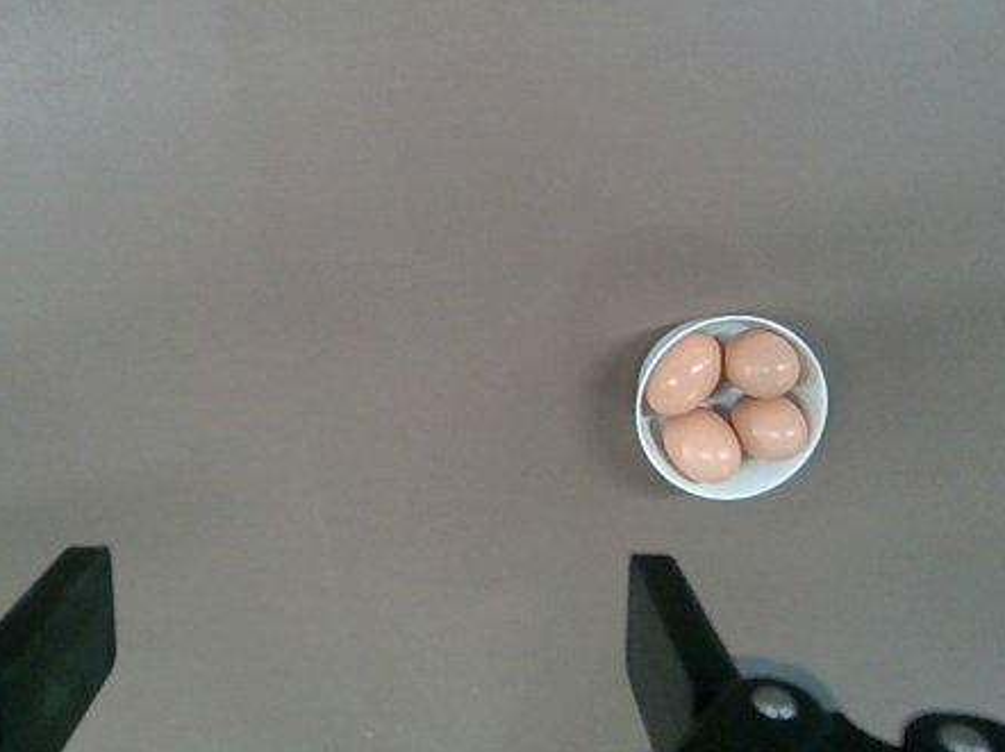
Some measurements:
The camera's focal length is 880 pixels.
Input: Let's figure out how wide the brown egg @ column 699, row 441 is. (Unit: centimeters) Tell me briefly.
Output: The brown egg @ column 699, row 441: about 4.2 centimetres.
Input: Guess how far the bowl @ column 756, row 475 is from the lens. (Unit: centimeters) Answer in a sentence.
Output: That's 55.6 centimetres.
